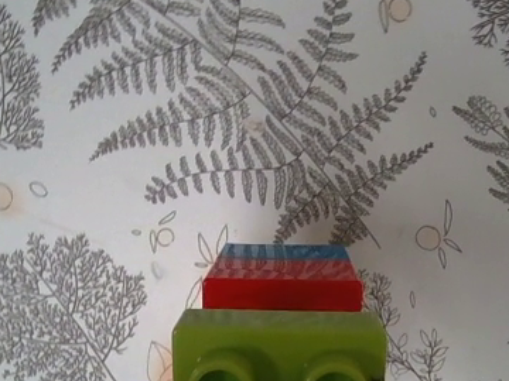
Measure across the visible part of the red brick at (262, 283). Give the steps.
Actual size ~ 3.0 cm
Edges: (202, 282), (362, 286)
Apparent size = sqrt((362 - 202)**2 + (286 - 282)**2) = 160 px
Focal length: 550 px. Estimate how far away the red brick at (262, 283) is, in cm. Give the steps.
Depth = focal length * actual size / apparent size = 550 * 3.0 / 160 = 10.3 cm
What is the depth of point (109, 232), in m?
0.186
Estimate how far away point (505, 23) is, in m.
0.171
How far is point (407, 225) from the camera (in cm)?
18.2
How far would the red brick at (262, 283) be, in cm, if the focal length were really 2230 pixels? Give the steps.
Depth = focal length * actual size / apparent size = 2230 * 3.0 / 160 = 41.8 cm
